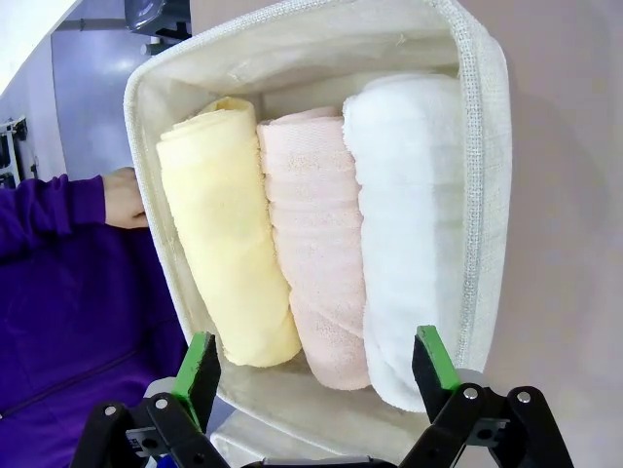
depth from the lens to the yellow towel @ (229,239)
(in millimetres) 239 millimetres.
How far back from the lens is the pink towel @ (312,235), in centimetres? 22.9 centimetres.
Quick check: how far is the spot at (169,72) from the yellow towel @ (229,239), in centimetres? 12.1 centimetres.
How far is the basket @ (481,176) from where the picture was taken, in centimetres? 11.7 centimetres.
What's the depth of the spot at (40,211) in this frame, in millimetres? 381 millimetres.
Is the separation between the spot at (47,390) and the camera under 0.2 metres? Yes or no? No.
